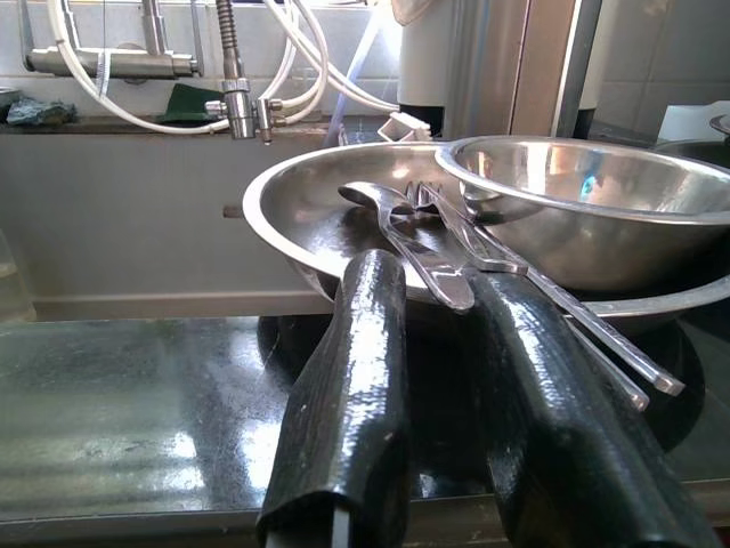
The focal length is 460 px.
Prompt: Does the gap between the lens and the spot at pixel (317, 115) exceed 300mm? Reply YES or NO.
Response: YES

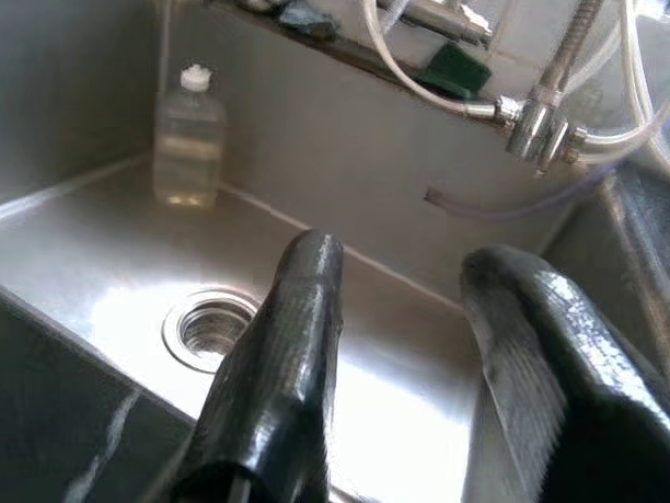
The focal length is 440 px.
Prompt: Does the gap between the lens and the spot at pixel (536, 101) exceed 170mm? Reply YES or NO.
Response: YES

